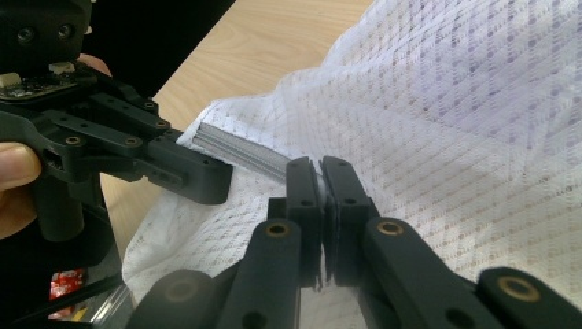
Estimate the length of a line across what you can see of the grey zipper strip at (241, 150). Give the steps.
Real span ~ 1.2 cm
Edges: (236, 165), (246, 140)
Apparent span = sqrt((246 - 236)**2 + (165 - 140)**2) = 27 px
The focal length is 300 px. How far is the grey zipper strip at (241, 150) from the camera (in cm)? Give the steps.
Distance from the camera = focal length * real span / apparent span = 300 * 1.2 / 27 = 13.3 cm
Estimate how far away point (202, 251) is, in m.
0.147
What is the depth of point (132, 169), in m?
0.140
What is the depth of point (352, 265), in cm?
7.6
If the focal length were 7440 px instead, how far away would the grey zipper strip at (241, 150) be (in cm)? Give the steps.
Distance from the camera = focal length * real span / apparent span = 7440 * 1.2 / 27 = 330.7 cm
